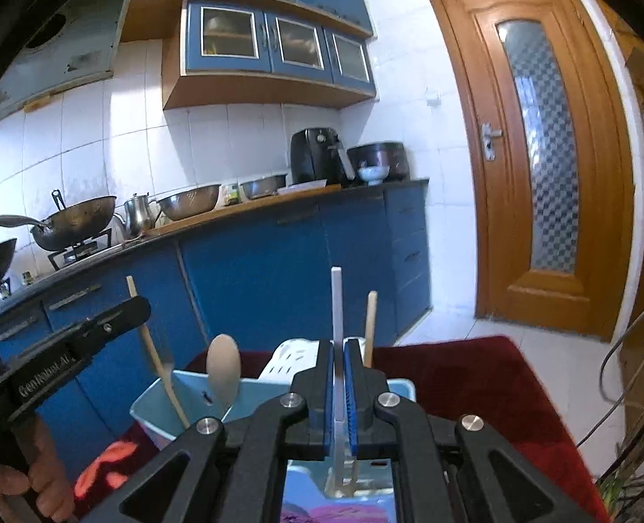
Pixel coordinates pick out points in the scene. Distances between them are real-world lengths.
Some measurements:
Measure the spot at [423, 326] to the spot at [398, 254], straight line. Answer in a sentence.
The distance is about 0.48 m.

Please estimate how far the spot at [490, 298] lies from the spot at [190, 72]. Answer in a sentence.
They're about 1.75 m apart.

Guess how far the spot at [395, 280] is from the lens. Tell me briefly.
Approximately 1.26 m.

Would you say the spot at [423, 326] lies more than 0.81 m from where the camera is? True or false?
True.

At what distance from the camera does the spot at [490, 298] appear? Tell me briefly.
Estimated at 1.29 m.

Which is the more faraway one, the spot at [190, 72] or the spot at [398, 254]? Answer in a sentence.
The spot at [398, 254] is further.

